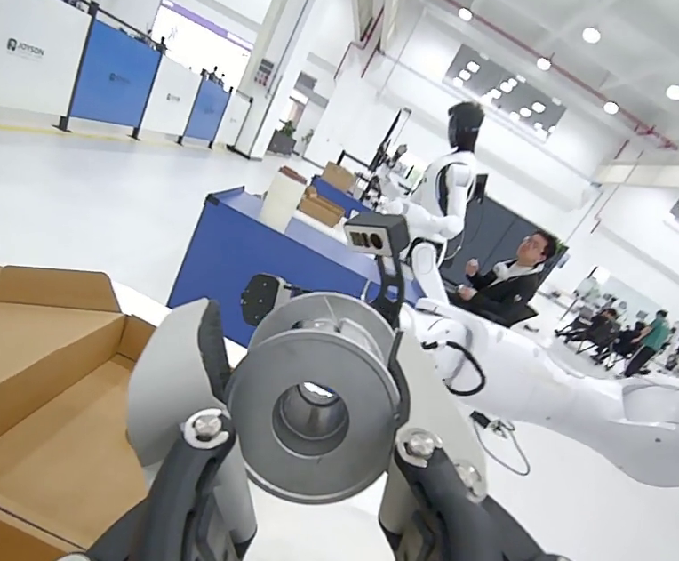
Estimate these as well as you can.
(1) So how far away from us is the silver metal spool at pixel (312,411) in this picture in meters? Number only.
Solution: 0.12
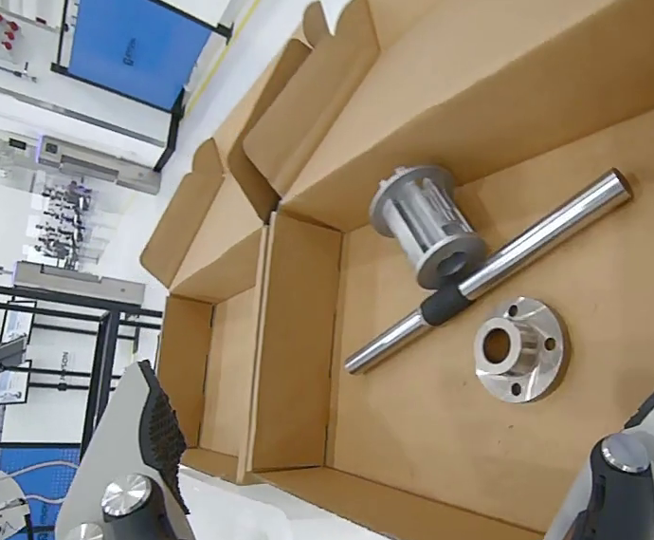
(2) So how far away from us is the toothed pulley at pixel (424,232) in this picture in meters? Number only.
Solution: 0.26
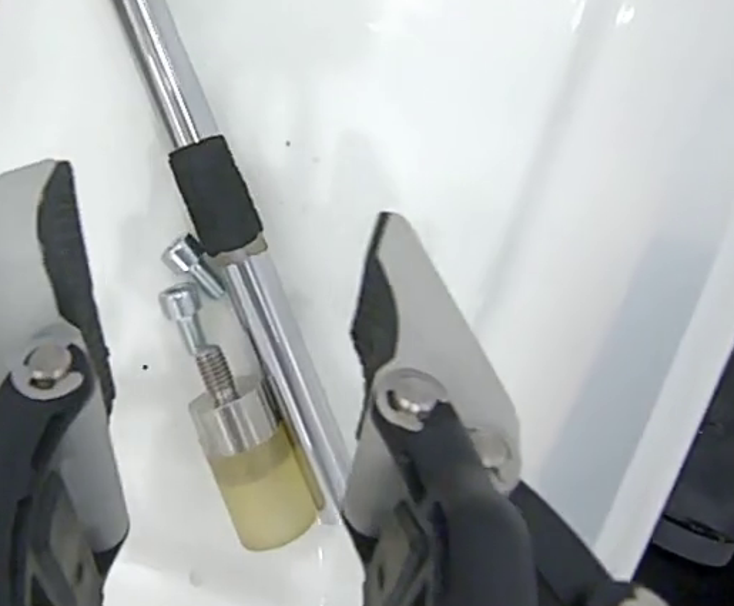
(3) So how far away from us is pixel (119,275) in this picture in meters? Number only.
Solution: 0.20
